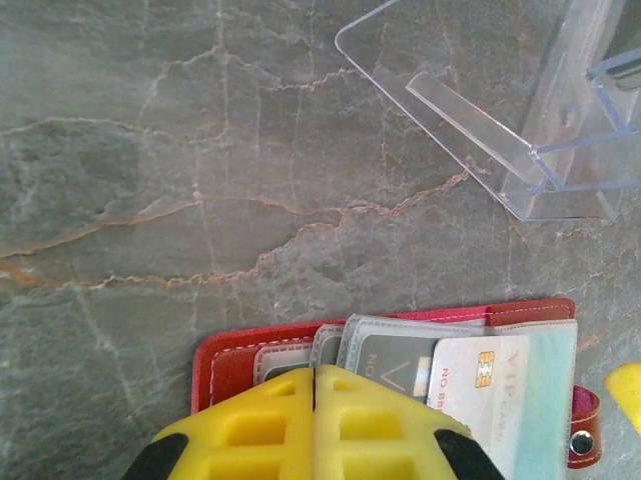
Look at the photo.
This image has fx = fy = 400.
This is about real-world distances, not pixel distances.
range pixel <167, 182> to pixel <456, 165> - 3 inches.
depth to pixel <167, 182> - 3 inches.
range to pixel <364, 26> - 4 inches.
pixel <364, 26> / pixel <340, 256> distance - 2 inches.
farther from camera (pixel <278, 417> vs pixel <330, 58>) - Pixel <330, 58>.
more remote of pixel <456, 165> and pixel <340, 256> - Pixel <456, 165>.
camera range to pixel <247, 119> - 3 inches.
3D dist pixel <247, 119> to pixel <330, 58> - 1 inch.
